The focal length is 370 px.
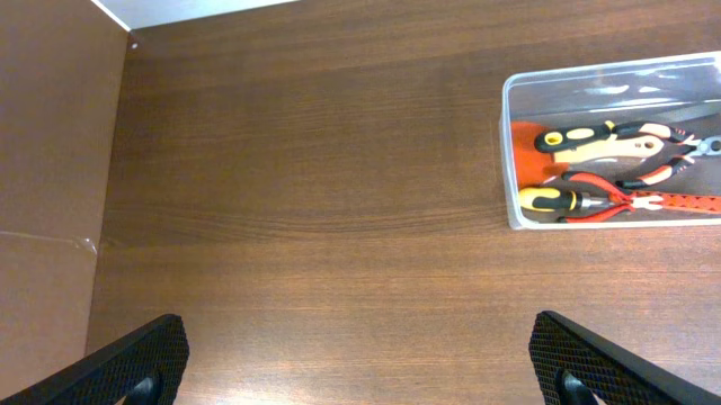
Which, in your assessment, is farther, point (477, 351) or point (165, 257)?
point (165, 257)

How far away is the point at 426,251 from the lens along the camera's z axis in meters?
0.503

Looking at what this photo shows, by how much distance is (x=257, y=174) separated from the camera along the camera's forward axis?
0.579m

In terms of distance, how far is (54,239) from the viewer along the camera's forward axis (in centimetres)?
53.7

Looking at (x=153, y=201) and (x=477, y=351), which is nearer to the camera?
(x=477, y=351)

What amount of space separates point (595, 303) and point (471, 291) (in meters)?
0.149

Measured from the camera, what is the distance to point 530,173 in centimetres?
48.7

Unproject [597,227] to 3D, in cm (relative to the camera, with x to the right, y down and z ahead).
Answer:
(30.4, 3.2, 46.7)

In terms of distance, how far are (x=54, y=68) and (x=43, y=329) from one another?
38.8 centimetres

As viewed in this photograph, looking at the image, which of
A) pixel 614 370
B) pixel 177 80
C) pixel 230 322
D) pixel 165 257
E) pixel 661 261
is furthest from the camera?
pixel 177 80

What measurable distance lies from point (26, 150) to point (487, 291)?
0.660 meters

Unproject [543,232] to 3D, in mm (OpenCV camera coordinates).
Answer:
(240, 39, 480)

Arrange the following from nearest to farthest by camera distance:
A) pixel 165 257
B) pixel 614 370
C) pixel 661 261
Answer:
pixel 614 370, pixel 661 261, pixel 165 257

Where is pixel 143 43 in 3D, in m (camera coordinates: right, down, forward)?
(-0.414, -0.304, 0.688)

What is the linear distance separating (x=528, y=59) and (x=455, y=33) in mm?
117

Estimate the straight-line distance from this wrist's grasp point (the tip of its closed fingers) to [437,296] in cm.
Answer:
41.6

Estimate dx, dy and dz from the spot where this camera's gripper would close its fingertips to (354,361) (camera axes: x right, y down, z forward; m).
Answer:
(-0.009, 0.179, 0.394)

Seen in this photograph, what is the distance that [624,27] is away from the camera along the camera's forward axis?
519 millimetres

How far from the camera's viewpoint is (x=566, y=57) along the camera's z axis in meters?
0.526

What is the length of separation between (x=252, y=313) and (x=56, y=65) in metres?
0.485

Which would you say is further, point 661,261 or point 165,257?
point 165,257

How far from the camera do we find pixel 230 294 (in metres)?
0.544

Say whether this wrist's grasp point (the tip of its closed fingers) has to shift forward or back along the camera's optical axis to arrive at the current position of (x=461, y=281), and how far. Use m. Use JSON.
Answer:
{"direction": "forward", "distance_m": 0.391}

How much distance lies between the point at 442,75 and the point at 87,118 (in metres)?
0.582

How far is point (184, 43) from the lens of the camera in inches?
26.33

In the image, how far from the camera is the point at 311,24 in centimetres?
62.3

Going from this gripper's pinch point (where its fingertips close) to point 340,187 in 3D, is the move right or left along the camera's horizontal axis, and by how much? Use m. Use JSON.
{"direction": "left", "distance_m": 0.030}
